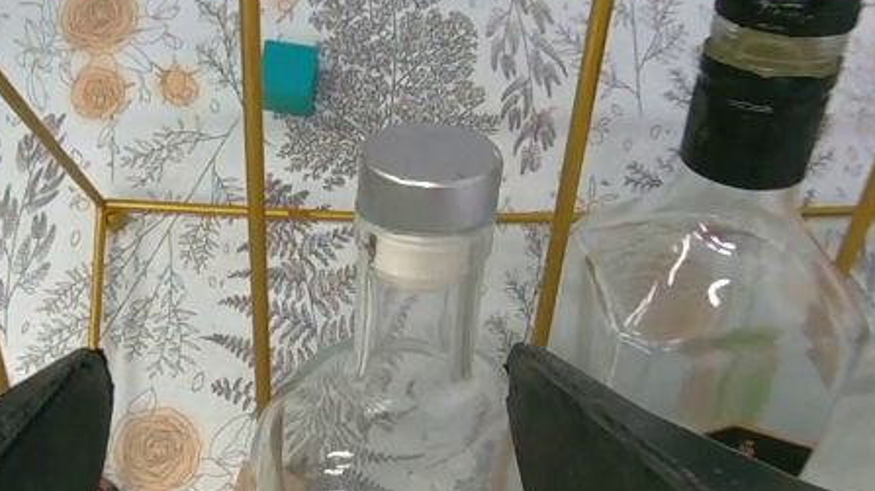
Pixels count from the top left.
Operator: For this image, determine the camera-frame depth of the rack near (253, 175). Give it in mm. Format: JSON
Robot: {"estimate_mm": 227}
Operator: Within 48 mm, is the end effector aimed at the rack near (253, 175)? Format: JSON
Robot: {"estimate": true}
